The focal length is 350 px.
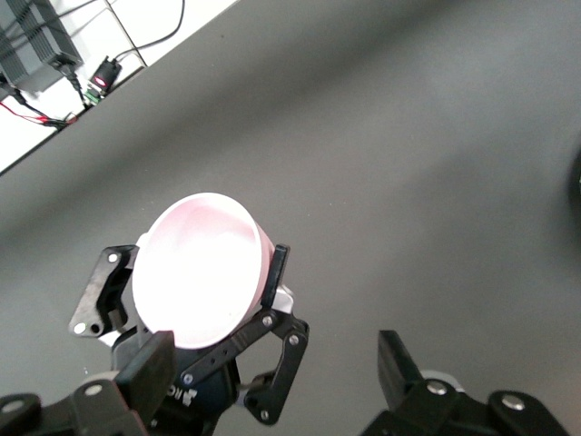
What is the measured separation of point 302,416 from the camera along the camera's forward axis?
0.670m

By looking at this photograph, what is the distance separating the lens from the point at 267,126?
605 millimetres

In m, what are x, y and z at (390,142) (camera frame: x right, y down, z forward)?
(0.161, -0.127, 0.579)

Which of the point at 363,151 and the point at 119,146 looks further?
the point at 119,146

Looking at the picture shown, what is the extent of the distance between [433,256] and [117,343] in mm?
515

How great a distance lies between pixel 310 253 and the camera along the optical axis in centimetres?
62.5

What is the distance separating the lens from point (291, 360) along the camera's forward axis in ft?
0.688

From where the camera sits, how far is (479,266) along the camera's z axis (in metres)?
0.587

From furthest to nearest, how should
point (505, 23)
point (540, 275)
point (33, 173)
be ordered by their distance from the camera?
point (33, 173) → point (540, 275) → point (505, 23)

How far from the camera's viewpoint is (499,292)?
58.8 cm

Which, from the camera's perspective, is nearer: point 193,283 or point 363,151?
point 193,283

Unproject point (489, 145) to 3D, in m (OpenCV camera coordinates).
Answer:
(0.315, -0.118, 0.559)

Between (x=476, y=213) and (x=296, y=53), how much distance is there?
1.310 ft

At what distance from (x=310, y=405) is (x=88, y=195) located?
584mm

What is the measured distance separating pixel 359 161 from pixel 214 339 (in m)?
0.456

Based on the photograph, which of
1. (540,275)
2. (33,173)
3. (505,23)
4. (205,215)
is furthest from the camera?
(33,173)

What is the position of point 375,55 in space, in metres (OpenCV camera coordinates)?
(0.133, -0.264, 0.565)

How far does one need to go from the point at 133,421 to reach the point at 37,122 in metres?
0.769

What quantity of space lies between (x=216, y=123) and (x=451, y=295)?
1.659ft

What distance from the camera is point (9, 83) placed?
633 millimetres

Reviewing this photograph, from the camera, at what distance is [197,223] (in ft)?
0.741

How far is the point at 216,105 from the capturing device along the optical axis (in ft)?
2.009
